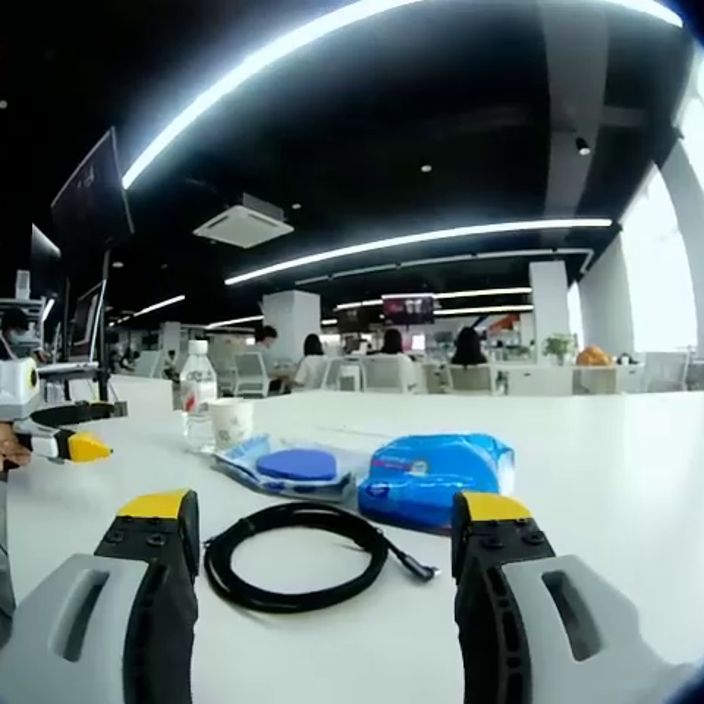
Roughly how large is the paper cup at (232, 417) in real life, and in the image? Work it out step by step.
Actual span ≈ 6.6 cm
Endpoints: (229, 398), (237, 443)
Apparent span = sqrt((237 - 229)^2 + (443 - 398)^2) = 46 px
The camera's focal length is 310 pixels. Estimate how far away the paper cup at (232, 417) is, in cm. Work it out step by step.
Depth = focal length * actual span / apparent span = 310 * 6.6 / 46 = 44.5 cm
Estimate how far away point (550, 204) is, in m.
2.933
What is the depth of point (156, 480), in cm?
33.2
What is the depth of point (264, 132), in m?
2.266
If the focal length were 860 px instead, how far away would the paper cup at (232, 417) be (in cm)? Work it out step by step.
Depth = focal length * actual span / apparent span = 860 * 6.6 / 46 = 123.4 cm
